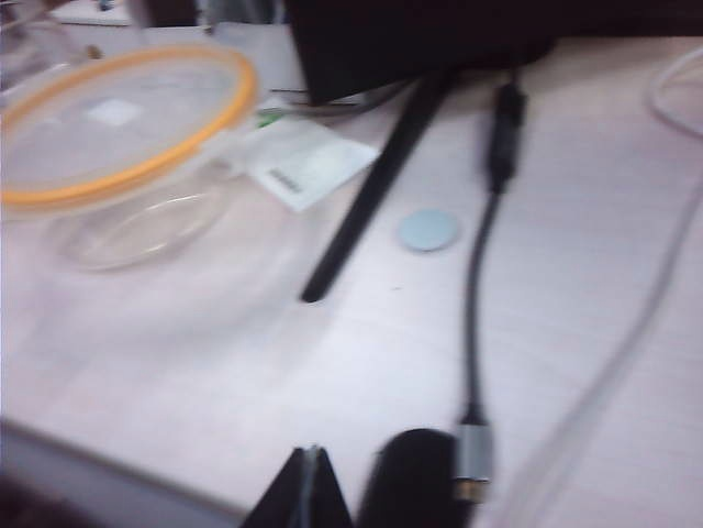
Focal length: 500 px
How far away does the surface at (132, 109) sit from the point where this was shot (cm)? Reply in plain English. The surface at (132, 109) appears at a camera distance of 30.8 centimeters.
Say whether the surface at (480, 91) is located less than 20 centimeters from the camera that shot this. No.
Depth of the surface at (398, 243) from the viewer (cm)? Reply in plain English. The z-distance from the camera to the surface at (398, 243) is 28.2 centimeters.
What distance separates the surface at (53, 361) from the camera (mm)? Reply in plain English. The range from the camera to the surface at (53, 361) is 262 millimeters.
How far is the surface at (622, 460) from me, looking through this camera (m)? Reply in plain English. Relative to the camera, the surface at (622, 460) sits at a depth of 0.185 meters.
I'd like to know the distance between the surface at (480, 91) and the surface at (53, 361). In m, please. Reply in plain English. The vector from the surface at (480, 91) to the surface at (53, 361) has a length of 0.335 meters.
